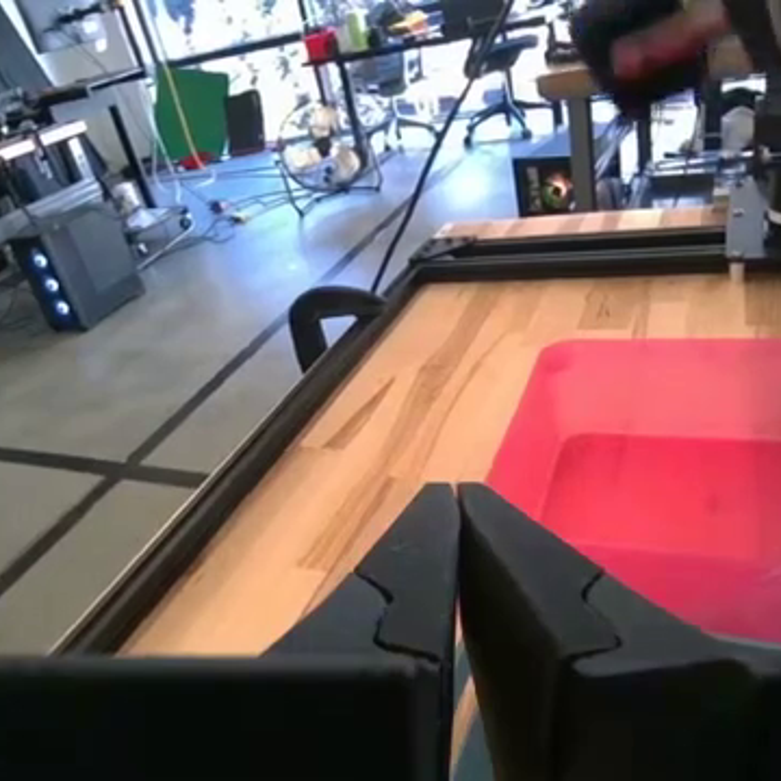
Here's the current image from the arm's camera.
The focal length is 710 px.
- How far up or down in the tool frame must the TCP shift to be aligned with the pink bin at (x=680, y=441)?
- down by 12.7 cm
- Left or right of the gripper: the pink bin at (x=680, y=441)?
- right
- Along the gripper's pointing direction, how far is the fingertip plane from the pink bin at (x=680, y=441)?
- roughly 32.4 cm
